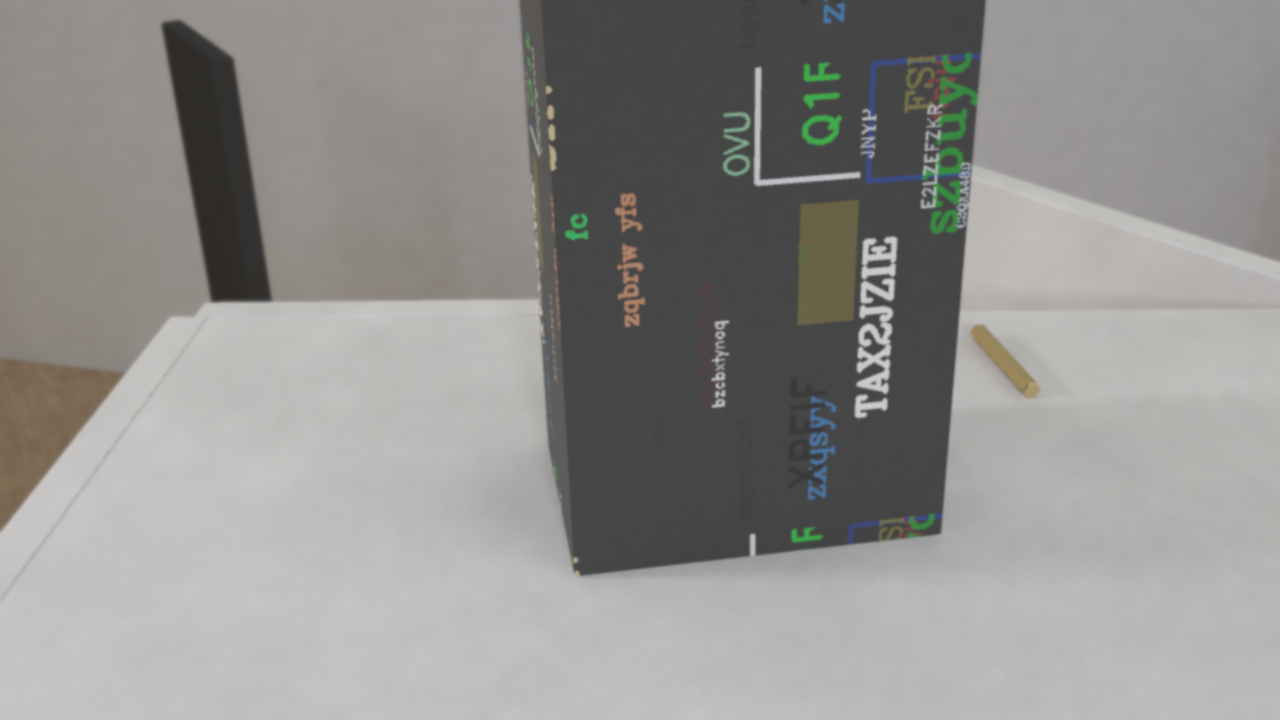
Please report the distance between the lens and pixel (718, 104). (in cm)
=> 30.8cm.
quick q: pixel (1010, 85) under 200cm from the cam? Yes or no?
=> No.
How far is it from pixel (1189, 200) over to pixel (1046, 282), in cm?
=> 245.4cm.
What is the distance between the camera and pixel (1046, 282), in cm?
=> 60.3cm.
